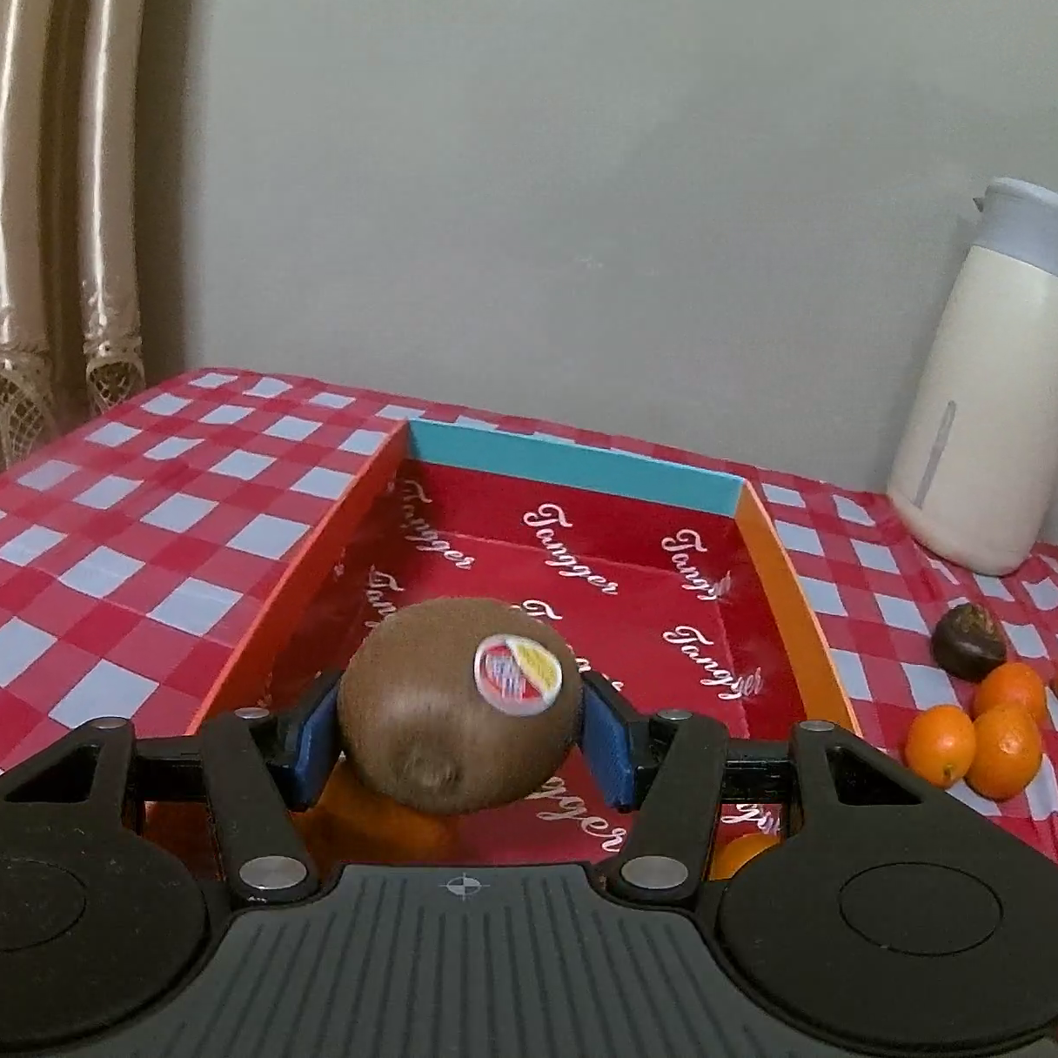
<question>What width must the gripper clear to close on the brown kiwi located at (423,738)?</question>
<answer>roughly 4.7 cm</answer>
<question>How far off is the brown kiwi located at (423,738) from the cream thermos jug located at (984,435)?</question>
<answer>roughly 39.0 cm</answer>
<question>Can you see whether the cream thermos jug or the brown kiwi located at (423,738) is farther from the camera?</question>
<answer>the cream thermos jug</answer>
